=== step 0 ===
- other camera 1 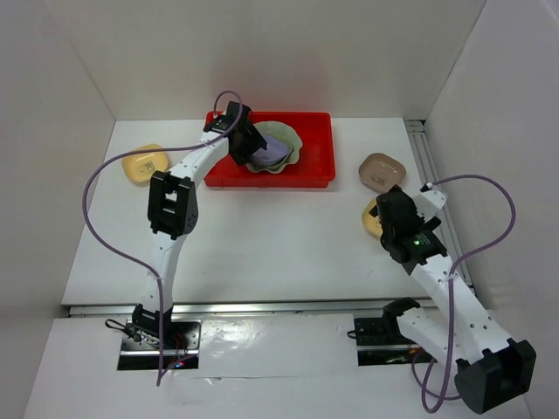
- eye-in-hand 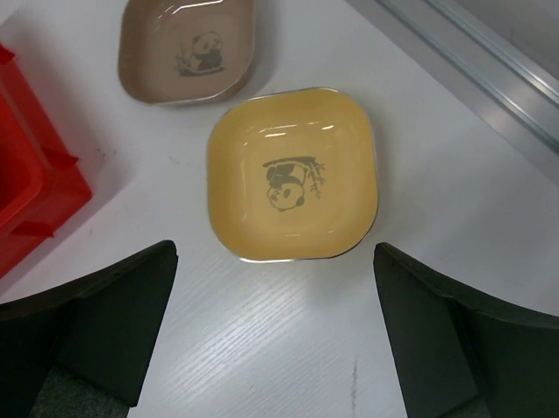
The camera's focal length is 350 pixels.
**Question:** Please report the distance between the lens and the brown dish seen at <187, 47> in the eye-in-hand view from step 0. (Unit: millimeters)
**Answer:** Approx. 365 millimetres

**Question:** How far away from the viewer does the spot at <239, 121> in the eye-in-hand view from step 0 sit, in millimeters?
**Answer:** Approx. 313 millimetres

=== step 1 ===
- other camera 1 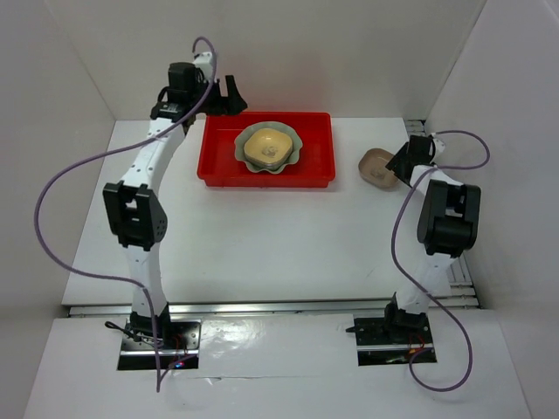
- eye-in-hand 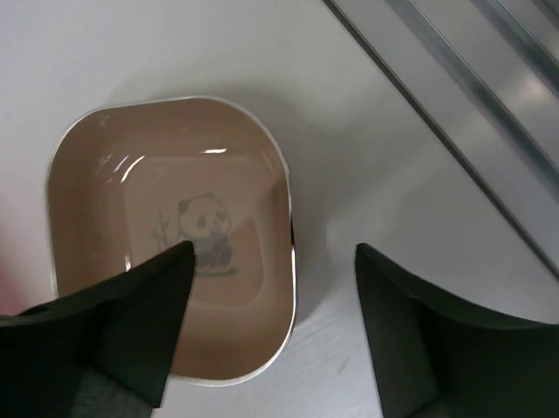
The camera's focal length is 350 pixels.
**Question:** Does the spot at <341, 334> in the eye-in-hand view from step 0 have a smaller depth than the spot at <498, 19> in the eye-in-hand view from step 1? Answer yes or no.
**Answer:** No

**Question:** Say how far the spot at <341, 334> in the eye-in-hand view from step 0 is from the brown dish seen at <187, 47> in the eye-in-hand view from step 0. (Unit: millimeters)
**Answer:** Approx. 325 millimetres

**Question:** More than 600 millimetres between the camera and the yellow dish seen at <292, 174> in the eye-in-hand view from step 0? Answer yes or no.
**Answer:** No

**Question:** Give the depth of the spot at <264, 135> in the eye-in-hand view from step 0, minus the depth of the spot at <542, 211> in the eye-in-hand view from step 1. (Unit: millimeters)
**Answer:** 164 millimetres

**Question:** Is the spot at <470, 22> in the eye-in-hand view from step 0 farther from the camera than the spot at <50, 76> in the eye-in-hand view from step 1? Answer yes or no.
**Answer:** Yes

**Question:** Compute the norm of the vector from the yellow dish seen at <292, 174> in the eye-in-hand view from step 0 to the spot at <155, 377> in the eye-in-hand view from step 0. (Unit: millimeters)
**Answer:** Approx. 228 millimetres

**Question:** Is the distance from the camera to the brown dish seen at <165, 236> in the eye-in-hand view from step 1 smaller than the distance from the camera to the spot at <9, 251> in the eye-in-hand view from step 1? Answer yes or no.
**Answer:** Yes

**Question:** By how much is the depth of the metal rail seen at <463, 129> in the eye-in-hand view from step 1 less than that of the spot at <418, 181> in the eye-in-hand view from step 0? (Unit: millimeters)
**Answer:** 124 millimetres

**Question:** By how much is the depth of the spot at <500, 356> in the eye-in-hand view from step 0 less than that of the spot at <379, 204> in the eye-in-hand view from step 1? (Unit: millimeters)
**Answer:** 117 millimetres

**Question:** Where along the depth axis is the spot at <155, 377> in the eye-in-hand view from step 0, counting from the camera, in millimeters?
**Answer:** Approx. 321 millimetres

